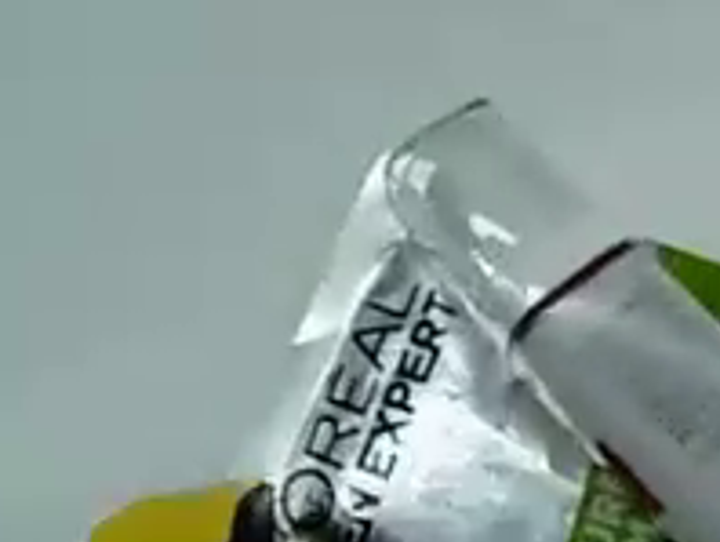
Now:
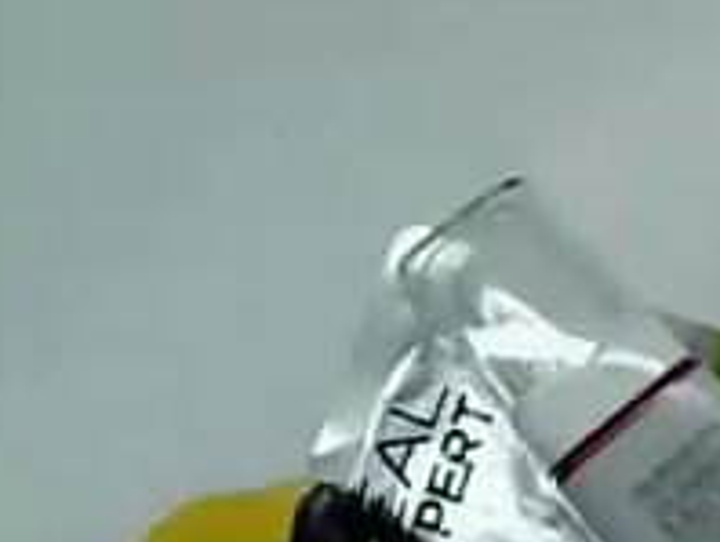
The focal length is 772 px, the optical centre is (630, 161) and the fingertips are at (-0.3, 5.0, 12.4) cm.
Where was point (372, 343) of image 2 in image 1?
[354, 248]
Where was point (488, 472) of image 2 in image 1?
[451, 358]
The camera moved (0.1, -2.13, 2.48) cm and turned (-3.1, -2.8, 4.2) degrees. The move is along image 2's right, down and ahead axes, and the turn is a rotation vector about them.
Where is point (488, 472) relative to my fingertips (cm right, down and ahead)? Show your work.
Same point in image 1: (451, 358)
Lens distortion: too large to triangulate
Depth by eye ≈ 12.4 cm
Right of the camera ≈ -2.5 cm
Down from the camera ≈ 5.4 cm
From the fingertips = (right, down, depth) - fingertips = (-2.5, 5.4, 12.4) - (-0.3, 5.0, 12.4) = (-2.2, 0.4, 0.0) cm
Between the fingers? maybe
